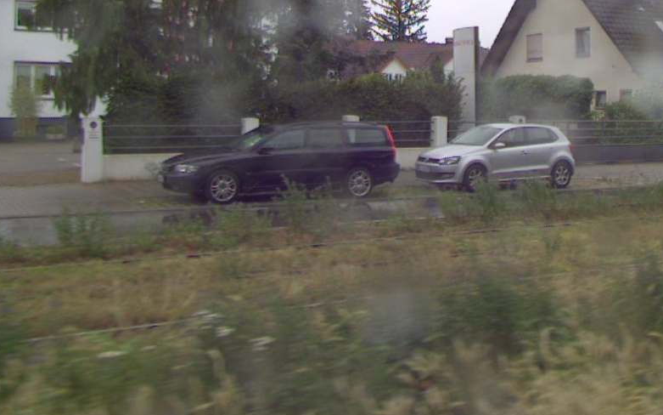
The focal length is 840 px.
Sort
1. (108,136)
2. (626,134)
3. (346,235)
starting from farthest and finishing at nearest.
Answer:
1. (626,134)
2. (108,136)
3. (346,235)

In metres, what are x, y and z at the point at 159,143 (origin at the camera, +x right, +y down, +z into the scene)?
(-4.07, -1.51, 20.41)

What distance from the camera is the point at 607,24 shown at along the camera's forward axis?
33.7 m

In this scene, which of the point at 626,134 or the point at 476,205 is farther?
the point at 626,134

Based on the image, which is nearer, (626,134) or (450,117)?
(450,117)

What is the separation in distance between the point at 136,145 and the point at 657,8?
85.8ft

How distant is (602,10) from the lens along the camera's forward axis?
3434 cm

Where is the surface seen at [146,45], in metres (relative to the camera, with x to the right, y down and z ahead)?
(-4.66, -3.96, 21.38)

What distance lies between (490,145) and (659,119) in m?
13.1

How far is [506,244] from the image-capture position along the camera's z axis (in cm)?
864

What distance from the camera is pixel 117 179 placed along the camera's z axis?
19338 mm

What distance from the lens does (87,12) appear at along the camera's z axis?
732 inches

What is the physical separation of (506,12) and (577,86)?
29.5ft

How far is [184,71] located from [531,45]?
2370 centimetres

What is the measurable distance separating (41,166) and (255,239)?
13.2m

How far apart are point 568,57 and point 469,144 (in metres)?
21.2

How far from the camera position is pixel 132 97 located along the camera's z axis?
1982 cm

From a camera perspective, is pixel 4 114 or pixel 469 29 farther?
pixel 4 114

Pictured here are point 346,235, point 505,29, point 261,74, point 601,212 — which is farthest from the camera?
point 505,29

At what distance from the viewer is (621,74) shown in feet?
112

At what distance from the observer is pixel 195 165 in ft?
50.5

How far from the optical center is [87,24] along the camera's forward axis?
61.0 feet

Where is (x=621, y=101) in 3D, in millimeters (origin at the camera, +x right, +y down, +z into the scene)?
(10885, -3754, 30268)
